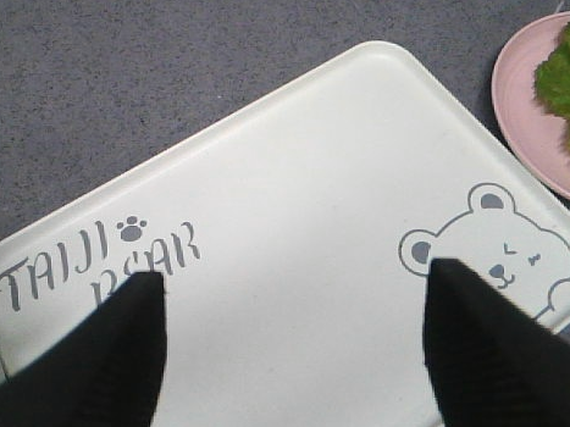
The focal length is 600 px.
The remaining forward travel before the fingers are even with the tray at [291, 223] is 28.4 centimetres.
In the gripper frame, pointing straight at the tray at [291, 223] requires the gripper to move down.
